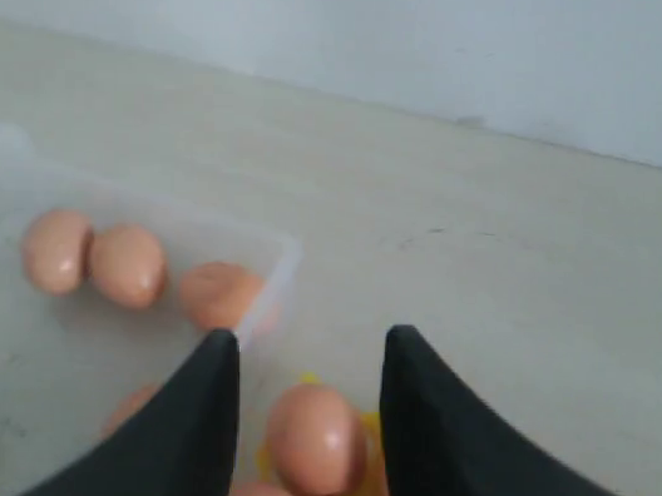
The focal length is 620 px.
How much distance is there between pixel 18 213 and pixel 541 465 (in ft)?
1.445

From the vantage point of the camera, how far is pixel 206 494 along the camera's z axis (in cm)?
8.6

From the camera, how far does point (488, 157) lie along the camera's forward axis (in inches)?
17.98

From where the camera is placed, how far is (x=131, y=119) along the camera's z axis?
1.730 feet

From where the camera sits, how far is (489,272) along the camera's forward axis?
383 millimetres

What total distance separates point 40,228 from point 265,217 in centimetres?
14.2

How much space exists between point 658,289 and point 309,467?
0.237m

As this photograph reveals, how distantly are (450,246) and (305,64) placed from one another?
21.4 centimetres

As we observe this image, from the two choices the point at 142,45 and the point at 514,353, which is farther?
the point at 142,45

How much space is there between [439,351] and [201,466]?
27.7 centimetres

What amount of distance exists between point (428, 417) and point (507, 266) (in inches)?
12.32

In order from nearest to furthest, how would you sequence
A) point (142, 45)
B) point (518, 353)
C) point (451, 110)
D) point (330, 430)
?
point (330, 430)
point (518, 353)
point (451, 110)
point (142, 45)

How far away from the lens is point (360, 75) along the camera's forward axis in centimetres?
49.4

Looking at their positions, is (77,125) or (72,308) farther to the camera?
(77,125)

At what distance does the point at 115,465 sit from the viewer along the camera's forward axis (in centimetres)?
7.5

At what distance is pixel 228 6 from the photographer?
50.4 centimetres

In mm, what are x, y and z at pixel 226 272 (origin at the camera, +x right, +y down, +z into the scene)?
(-57, 13, 336)

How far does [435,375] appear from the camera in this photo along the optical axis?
0.324 feet

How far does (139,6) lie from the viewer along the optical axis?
0.553 m

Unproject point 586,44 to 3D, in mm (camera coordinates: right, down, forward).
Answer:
(163, -130, 394)

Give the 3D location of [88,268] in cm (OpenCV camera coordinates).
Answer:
(-14.4, 1.2, 36.7)

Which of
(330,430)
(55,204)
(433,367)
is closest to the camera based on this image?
(433,367)

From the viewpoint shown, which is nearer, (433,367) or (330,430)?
(433,367)
